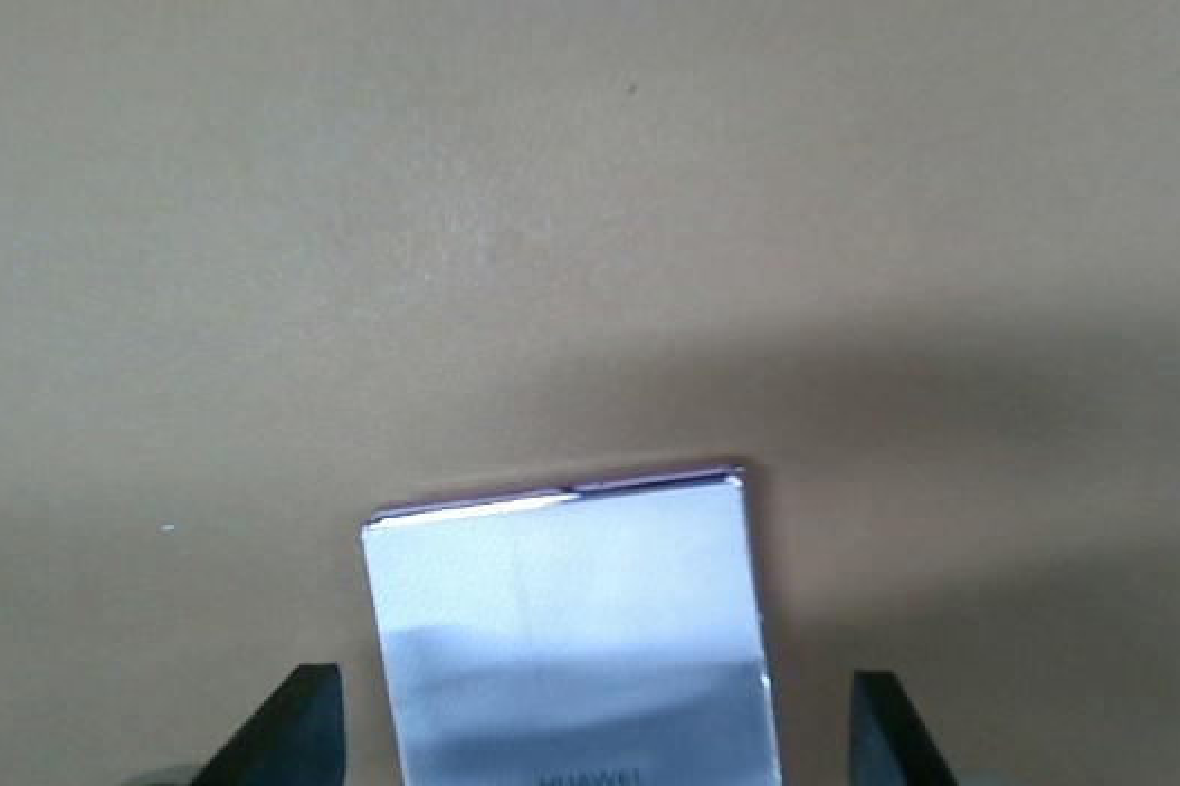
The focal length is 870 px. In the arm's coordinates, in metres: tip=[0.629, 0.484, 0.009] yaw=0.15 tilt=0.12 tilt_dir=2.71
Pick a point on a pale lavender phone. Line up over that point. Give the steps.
Pale lavender phone: at (579, 688)
Spot straight below the gripper: (605, 693)
Offset right in the picture ~ -0.004 m
Offset up in the picture ~ 0.003 m
Picture right, in the arm's axes = (cos(yaw), sin(yaw)) = (cos(0.15), sin(0.15)) = (0.989, 0.149)
Picture up, in the arm's axes = (-sin(yaw), cos(yaw)) = (-0.149, 0.989)
Move = offset right * picture right + offset up * picture up = -0.004 * (0.989, 0.149) + 0.003 * (-0.149, 0.989) = (-0.004, 0.002) m
Goal = tip + move = (0.629, 0.484) + (-0.004, 0.002) = (0.625, 0.486) m
Length of the move = sqrt((-0.004)**2 + 0.002**2) = 0.004 m
Lined up before the move (within 0.02 m)? 0.004 < 0.02, so yes
